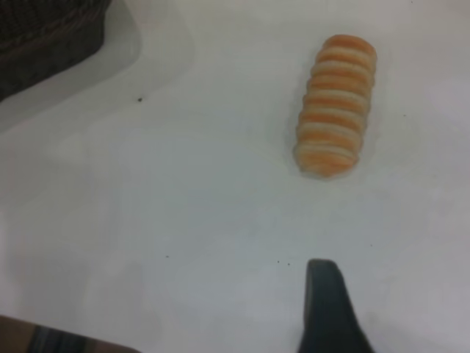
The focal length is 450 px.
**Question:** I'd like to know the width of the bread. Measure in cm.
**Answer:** 6.3

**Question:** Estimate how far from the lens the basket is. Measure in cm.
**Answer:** 43.2

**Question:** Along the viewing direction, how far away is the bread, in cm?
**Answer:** 41.2

